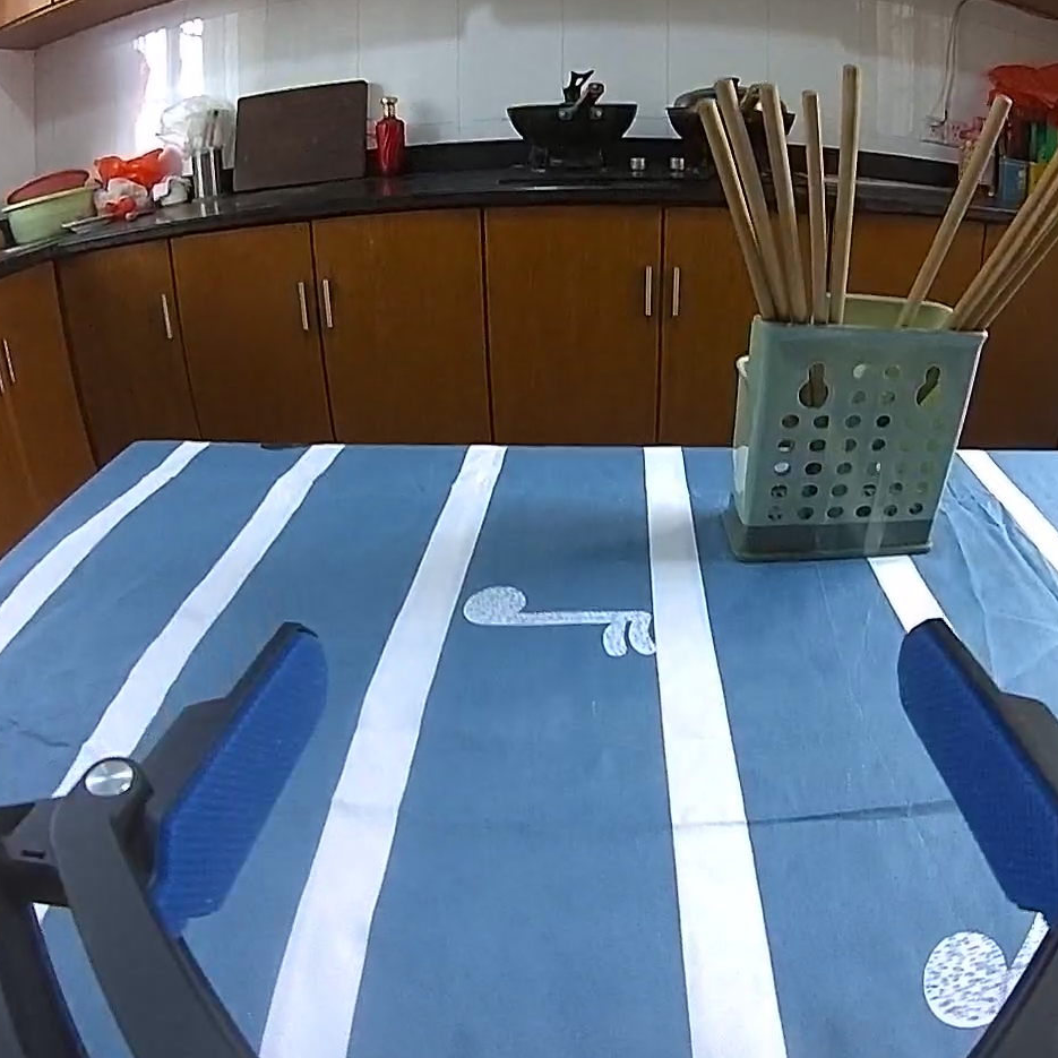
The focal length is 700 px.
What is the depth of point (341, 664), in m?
0.311
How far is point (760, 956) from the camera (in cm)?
18.1
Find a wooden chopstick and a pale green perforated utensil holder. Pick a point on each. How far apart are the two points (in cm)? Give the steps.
Wooden chopstick: pixel (708, 111), depth ≈ 26.1 cm
Pale green perforated utensil holder: pixel (846, 412), depth ≈ 36.4 cm
Gap across the image ≈ 14.8 cm
Depth gap = 36.4 - 26.1 = 10.3 cm
Straight-line distance = √(gap across the image² + depth gap²) = √(14.8² + 10.3²) = 18.0 cm
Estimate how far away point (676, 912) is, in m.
0.200
